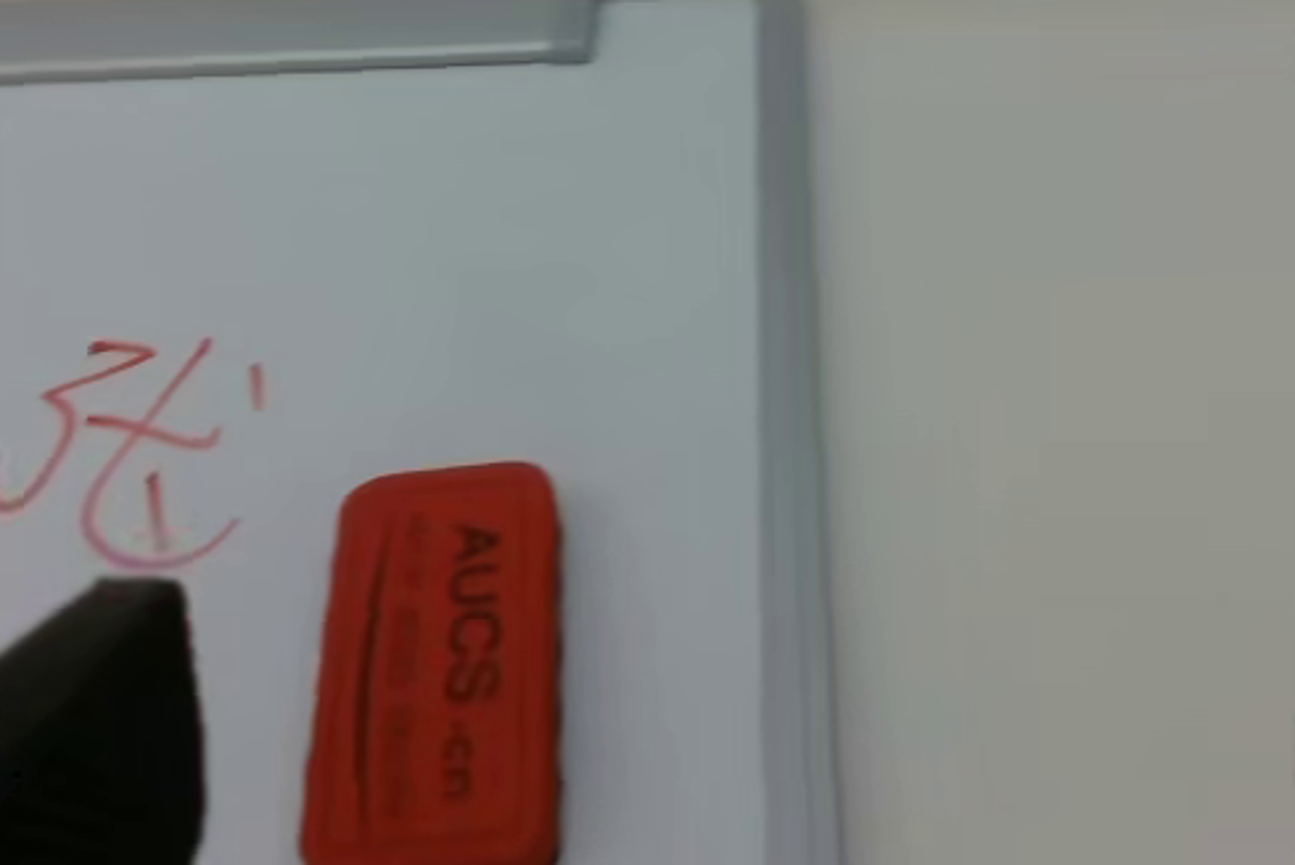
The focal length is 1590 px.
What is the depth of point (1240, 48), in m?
0.56
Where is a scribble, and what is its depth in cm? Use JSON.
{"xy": [128, 445], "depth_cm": 46.8}
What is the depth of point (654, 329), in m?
0.48
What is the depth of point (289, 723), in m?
0.40
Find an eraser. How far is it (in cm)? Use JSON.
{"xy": [440, 662], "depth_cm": 38.3}
